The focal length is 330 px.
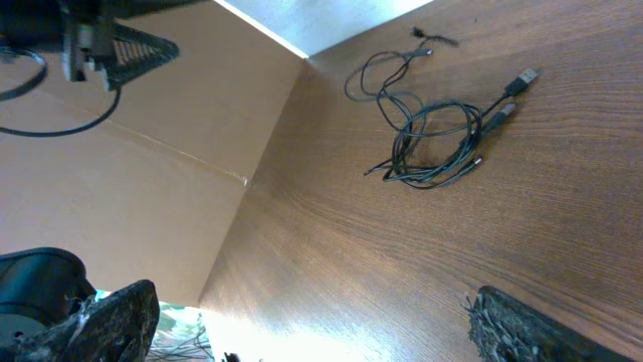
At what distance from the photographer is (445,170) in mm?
379

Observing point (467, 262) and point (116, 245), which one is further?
point (116, 245)

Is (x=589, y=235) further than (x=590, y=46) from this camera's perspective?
No

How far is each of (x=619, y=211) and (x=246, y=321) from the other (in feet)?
2.021

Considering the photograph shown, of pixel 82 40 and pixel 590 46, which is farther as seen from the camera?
pixel 590 46

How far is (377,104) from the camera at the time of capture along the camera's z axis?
57.1 centimetres

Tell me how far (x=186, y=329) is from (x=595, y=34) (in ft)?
8.995

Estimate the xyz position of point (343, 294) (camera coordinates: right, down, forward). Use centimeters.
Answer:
(3.4, 15.8, 45.3)

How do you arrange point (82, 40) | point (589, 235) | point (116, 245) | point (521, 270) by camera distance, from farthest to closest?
1. point (116, 245)
2. point (521, 270)
3. point (589, 235)
4. point (82, 40)

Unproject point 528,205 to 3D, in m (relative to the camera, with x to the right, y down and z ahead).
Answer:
(0.191, 0.023, 0.294)

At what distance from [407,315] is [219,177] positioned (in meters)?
0.710

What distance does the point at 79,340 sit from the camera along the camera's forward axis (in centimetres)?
6.5

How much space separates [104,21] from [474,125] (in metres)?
0.364

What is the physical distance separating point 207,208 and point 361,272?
2.032 ft

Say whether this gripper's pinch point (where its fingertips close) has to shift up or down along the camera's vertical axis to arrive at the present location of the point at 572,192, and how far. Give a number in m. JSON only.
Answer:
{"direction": "up", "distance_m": 0.025}

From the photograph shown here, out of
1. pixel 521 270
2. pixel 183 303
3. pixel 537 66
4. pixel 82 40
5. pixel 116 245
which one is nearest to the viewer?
pixel 82 40

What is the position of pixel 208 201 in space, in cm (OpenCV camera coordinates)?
(-31.4, 6.0, 93.0)

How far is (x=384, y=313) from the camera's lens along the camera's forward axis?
381 millimetres

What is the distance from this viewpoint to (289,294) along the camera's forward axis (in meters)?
0.563

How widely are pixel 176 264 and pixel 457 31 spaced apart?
875 millimetres

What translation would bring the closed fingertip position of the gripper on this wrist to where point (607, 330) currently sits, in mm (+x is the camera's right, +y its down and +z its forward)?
(196, 67, 125)

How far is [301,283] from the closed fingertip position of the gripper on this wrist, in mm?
474

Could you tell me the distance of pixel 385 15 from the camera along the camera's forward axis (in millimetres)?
652

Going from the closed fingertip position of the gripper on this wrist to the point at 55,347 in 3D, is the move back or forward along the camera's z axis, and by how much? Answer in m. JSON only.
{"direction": "back", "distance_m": 0.036}

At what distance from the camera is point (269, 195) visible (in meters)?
0.812

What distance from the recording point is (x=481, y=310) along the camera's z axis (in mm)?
91

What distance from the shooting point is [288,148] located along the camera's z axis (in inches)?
32.71
